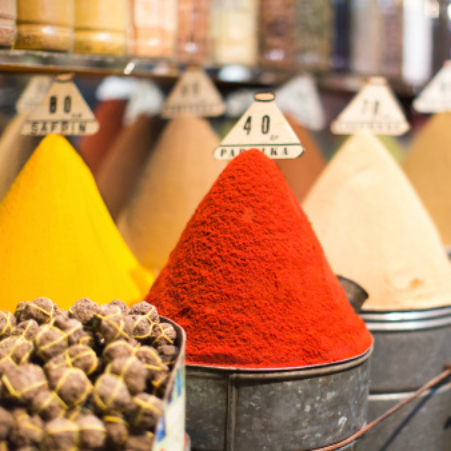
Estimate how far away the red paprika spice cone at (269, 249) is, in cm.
81.6
